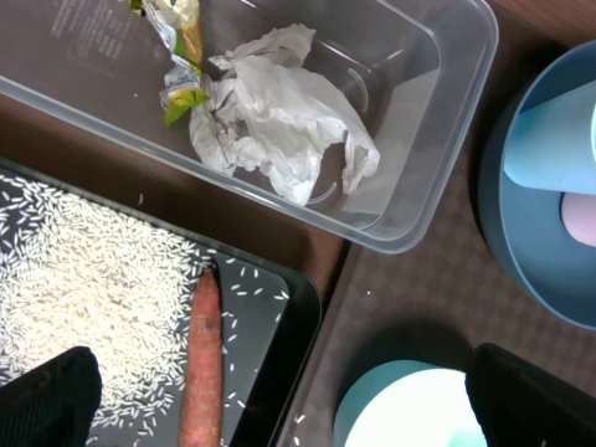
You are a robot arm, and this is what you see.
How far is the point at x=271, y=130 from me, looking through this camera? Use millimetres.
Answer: ~219 millimetres
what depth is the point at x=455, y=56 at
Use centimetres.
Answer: ~21.4 centimetres
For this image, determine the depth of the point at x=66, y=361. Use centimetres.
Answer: ~8.1 centimetres
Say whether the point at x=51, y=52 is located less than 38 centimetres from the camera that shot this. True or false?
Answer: true
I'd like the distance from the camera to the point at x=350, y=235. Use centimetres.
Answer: ~18.7 centimetres
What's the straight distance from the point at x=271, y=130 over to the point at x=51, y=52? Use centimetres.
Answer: ~14.1 centimetres
